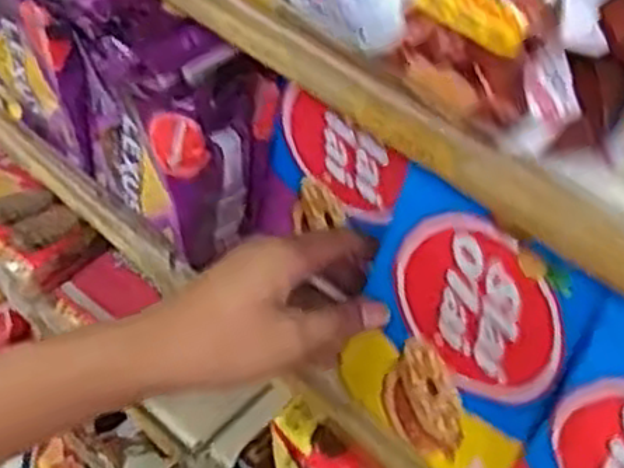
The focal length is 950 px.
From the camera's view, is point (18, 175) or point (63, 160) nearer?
point (63, 160)

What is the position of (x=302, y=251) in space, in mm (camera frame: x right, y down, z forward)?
(-5, 9, 493)

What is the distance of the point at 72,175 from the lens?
0.64m

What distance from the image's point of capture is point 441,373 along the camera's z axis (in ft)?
1.65

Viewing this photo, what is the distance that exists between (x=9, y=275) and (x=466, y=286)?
1.634 ft

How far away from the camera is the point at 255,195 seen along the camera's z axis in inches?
22.99

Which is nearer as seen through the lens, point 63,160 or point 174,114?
point 174,114

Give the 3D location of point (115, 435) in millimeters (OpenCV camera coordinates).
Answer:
(-212, 218, 1032)

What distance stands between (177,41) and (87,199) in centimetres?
18.5

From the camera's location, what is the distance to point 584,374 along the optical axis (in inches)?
16.37

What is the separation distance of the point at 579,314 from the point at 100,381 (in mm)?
219

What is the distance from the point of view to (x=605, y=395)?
41.0 centimetres

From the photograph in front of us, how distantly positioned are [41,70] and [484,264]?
1.020 ft

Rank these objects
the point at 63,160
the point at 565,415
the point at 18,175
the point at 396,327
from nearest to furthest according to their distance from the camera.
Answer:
the point at 565,415 < the point at 396,327 < the point at 63,160 < the point at 18,175

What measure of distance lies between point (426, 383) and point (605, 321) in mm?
133

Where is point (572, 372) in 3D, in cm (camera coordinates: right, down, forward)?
(11.7, 6.2, 42.1)

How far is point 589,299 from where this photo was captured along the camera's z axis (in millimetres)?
406

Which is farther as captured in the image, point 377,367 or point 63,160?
point 63,160

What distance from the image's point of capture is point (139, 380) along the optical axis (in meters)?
0.45

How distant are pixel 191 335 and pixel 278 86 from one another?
0.568 ft

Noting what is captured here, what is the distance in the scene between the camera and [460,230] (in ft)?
1.49

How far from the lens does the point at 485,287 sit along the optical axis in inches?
17.98

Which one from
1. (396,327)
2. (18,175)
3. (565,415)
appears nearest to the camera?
(565,415)
